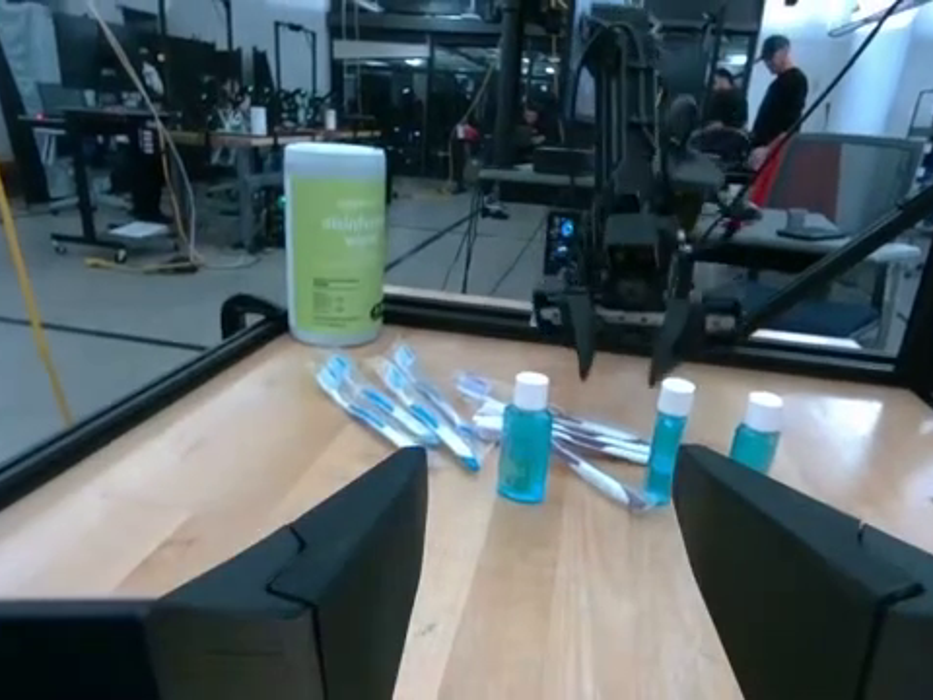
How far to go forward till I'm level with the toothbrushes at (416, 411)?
About 40.2 centimeters.
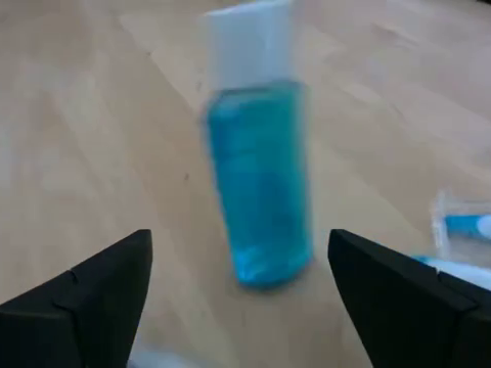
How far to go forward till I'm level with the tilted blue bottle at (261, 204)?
About 0.6 centimeters.
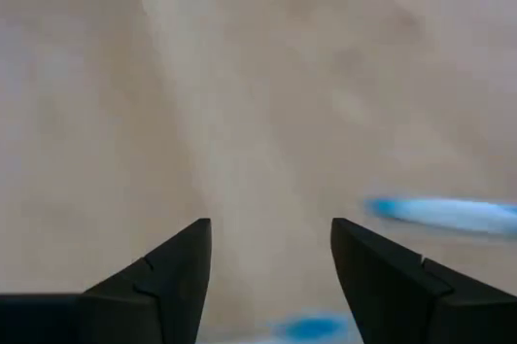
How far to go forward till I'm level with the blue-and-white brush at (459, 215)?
About 3.8 centimeters.
